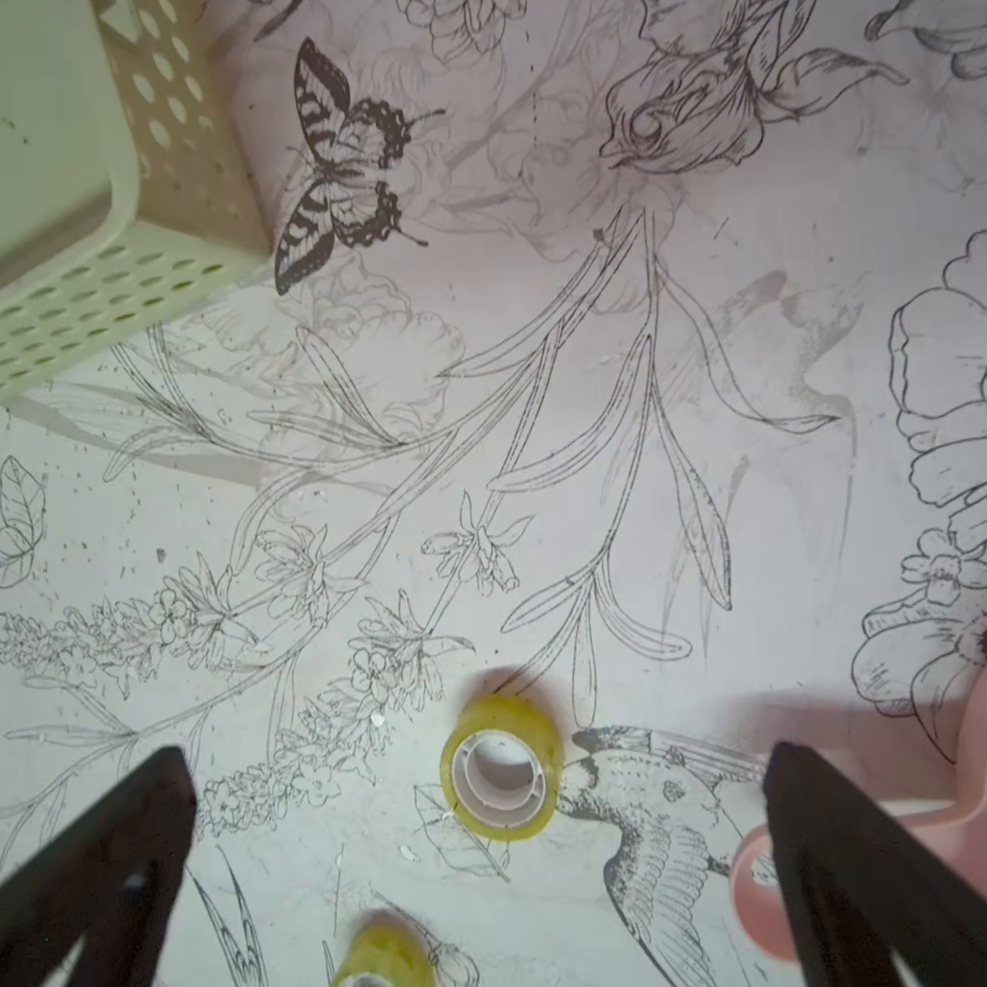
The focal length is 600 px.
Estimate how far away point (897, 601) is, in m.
0.201
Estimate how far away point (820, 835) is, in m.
0.084
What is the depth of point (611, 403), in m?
0.218
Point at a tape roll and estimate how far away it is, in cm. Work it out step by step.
Location: (500, 770)
Endpoints: (440, 760), (560, 776)
Size in the image = sqrt((560 - 440)^2 + (776 - 760)^2) = 121 px
True size ≈ 4.5 cm
Depth = focal length * true size / size in the image = 600 * 4.5 / 121 = 22.3 cm
